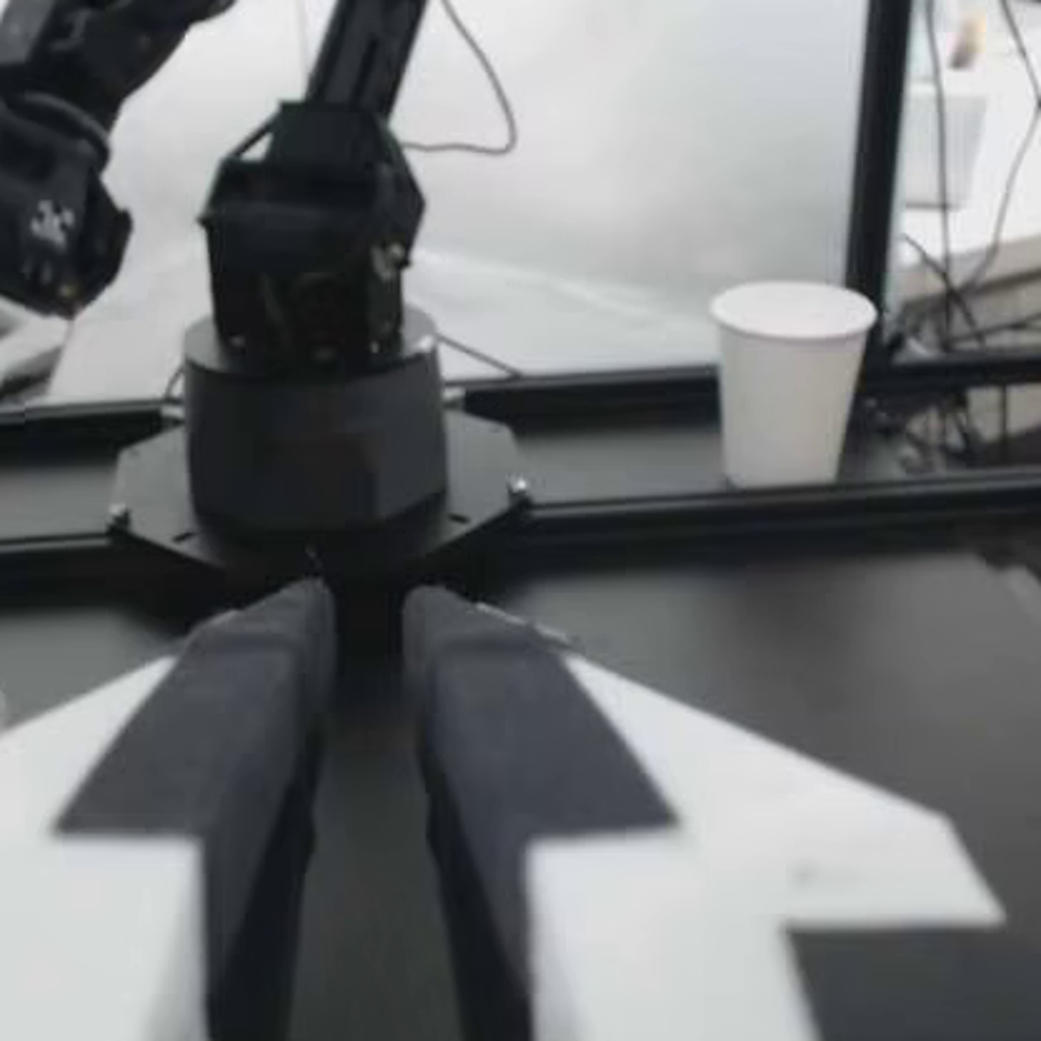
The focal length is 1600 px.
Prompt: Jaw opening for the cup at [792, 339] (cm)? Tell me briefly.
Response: Around 6.1 centimeters, I'd say.

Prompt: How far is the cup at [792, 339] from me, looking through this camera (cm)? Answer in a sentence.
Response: The cup at [792, 339] sits about 72.2 centimeters away.

